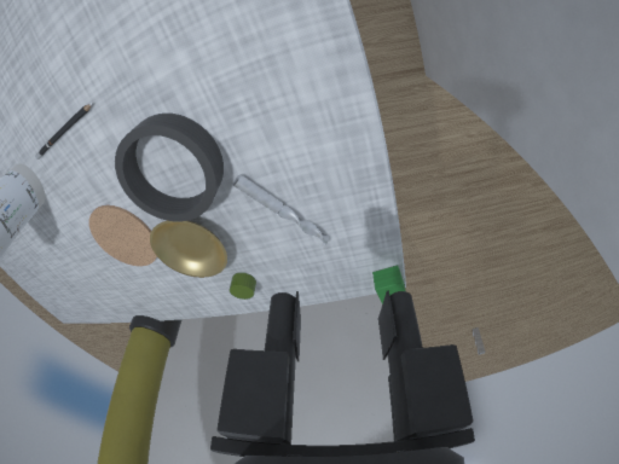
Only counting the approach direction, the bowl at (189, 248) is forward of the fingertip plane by thirteen centimetres.
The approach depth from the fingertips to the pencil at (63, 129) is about twelve centimetres.
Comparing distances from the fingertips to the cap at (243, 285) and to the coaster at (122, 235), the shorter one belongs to the cap.
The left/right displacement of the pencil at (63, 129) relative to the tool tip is twenty-four centimetres left.
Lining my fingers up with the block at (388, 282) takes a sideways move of seven centimetres right.
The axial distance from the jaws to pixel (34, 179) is thirteen centimetres.
